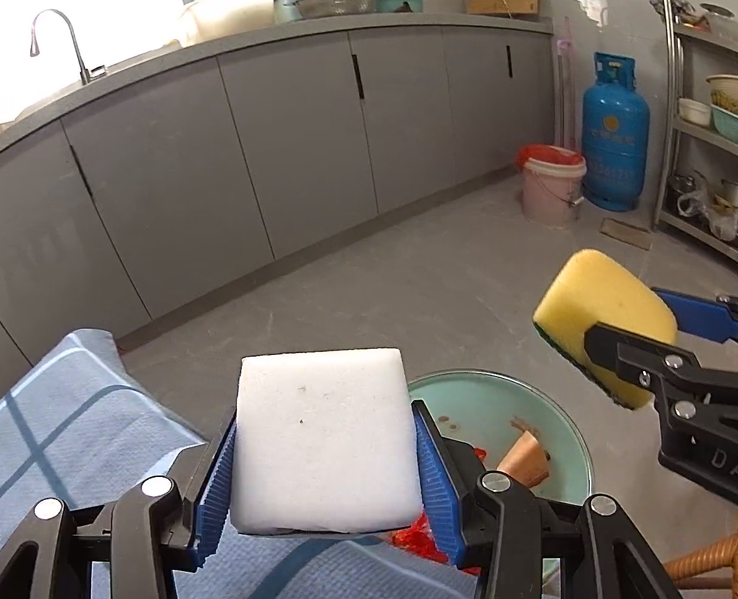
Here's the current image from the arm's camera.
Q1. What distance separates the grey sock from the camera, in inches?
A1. No grey sock in this image

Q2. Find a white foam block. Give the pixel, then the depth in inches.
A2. (x=324, y=437), 4.0 inches

